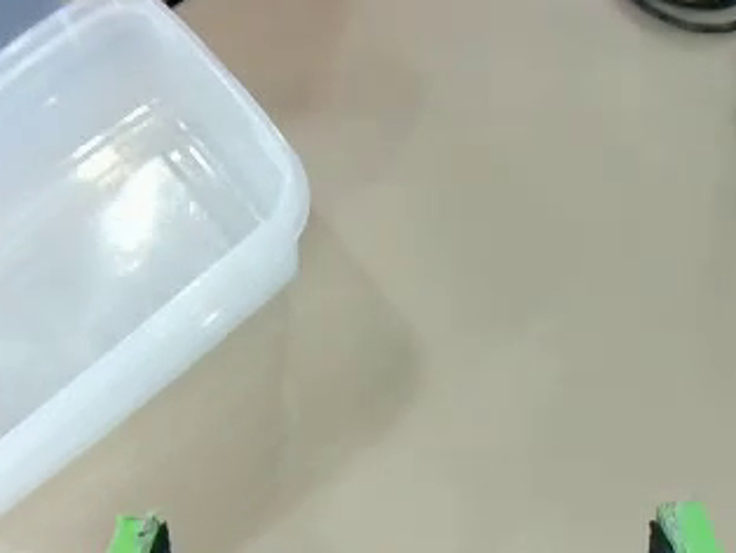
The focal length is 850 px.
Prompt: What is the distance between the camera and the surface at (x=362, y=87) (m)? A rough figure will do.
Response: 0.58 meters

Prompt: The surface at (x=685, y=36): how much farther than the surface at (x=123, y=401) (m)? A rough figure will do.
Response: 0.10 meters

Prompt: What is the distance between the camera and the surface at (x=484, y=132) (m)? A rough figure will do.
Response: 0.56 meters

